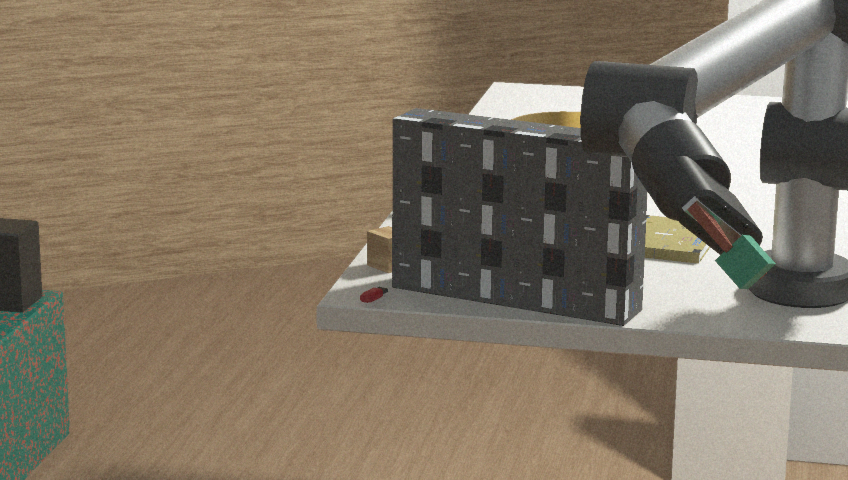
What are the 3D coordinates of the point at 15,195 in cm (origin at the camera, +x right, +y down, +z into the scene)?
(-100.5, -10.9, 474.7)

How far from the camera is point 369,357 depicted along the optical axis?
4425 mm

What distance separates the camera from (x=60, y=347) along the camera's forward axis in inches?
153.36

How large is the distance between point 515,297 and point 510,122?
192mm

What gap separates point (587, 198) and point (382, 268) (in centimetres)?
30.5

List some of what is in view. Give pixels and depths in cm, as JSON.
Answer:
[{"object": "cube", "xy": [745, 262], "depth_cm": 167.7}]

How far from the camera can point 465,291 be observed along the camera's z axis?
2.147 metres

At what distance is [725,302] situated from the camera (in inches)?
84.63

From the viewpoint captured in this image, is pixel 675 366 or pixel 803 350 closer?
pixel 803 350

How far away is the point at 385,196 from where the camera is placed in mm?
5132

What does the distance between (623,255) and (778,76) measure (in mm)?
1708

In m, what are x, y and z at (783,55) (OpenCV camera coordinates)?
(0.374, -0.192, 2.007)

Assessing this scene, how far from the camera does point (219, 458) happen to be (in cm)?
387.2

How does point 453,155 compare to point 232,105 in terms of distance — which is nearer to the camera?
point 453,155

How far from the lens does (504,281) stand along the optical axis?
2122mm

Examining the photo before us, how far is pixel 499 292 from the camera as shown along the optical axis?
212.8 centimetres

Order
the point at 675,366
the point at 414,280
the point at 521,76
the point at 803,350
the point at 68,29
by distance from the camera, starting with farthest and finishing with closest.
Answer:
1. the point at 521,76
2. the point at 68,29
3. the point at 675,366
4. the point at 414,280
5. the point at 803,350

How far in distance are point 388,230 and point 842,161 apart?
1.731ft
